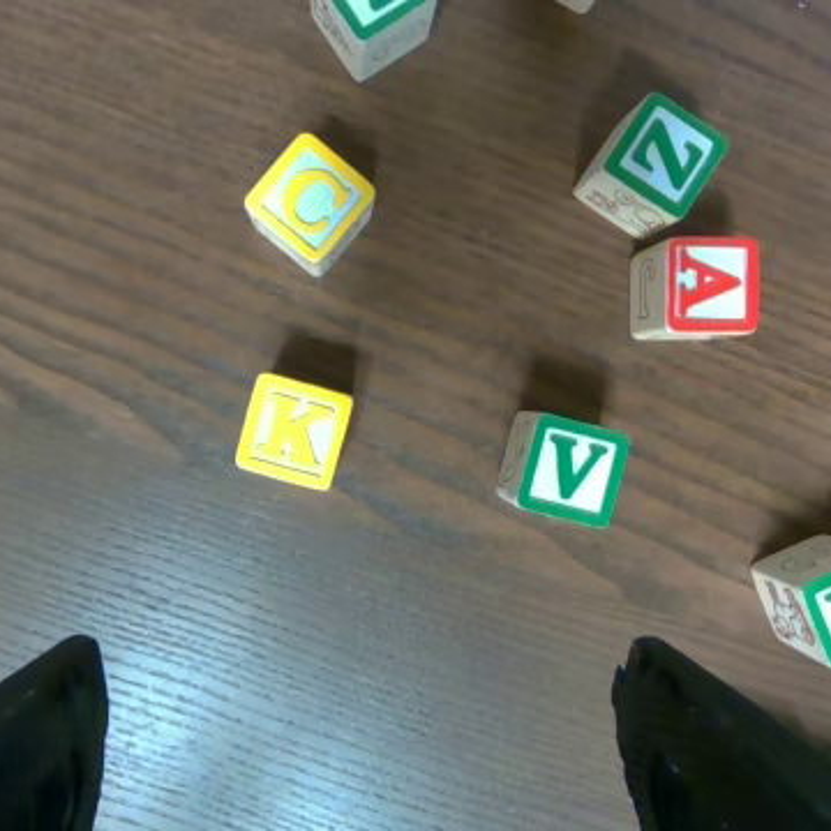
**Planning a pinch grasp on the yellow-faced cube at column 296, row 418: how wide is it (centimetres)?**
roughly 3.0 centimetres

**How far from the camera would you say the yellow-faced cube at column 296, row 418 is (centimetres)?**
It's 22.8 centimetres away.

